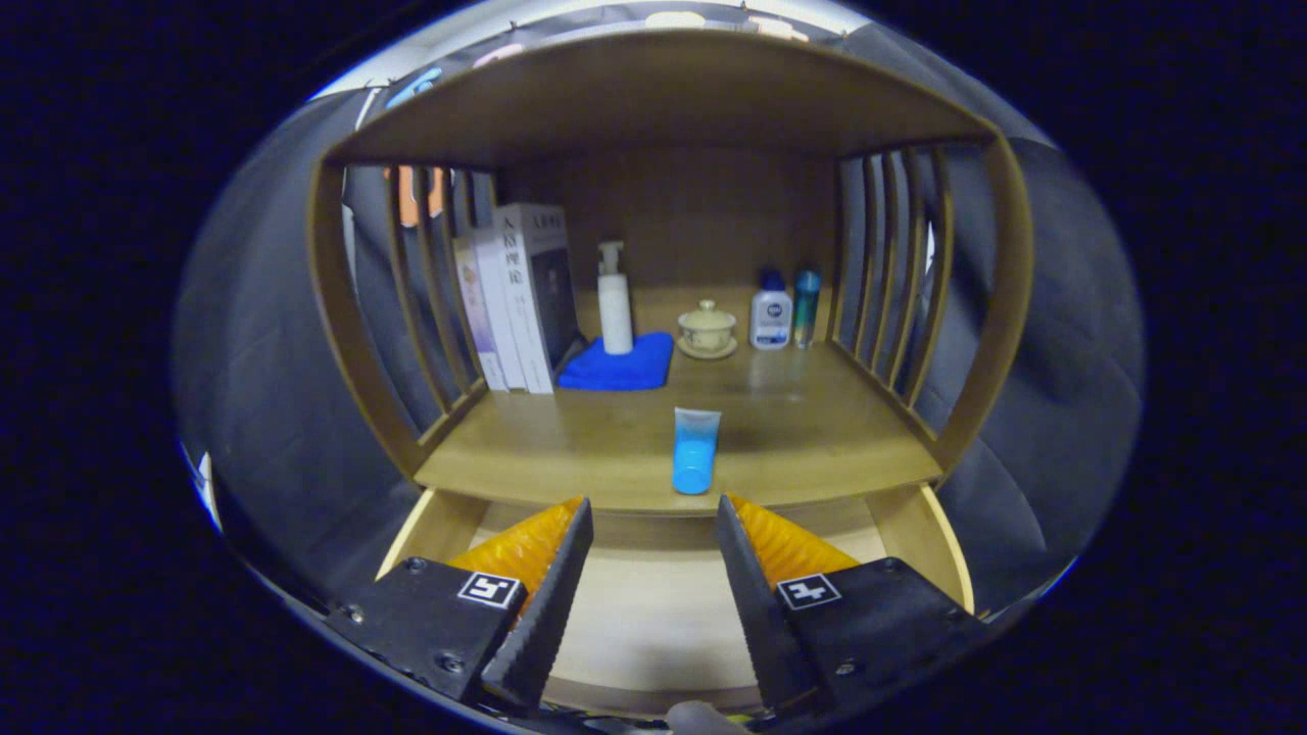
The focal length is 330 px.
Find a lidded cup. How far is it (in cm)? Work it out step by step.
Position in the image: (707, 329)
Edges: (678, 329), (734, 329)
Apparent span = 734 - 678 = 56 px
True span ≈ 7.9 cm
Depth = focal length * true span / apparent span = 330 * 7.9 / 56 = 46.6 cm
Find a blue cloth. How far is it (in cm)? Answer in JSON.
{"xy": [618, 365], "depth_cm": 43.4}
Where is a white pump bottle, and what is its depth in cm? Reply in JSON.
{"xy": [614, 301], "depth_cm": 46.4}
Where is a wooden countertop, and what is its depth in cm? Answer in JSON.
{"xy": [817, 439], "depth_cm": 29.2}
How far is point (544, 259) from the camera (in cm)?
38.0
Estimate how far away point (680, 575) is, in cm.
27.1
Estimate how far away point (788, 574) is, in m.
0.077
